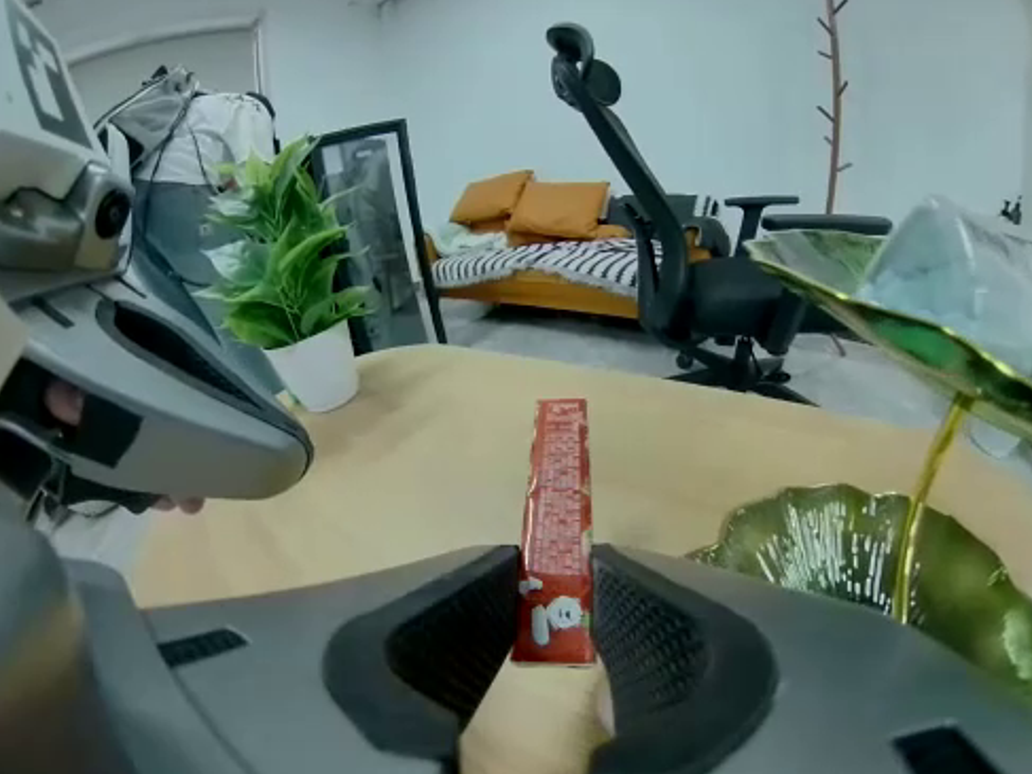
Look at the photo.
the red packet at (556, 520) grip opening - 26 millimeters
the red packet at (556, 520) distance to camera - 119 millimeters
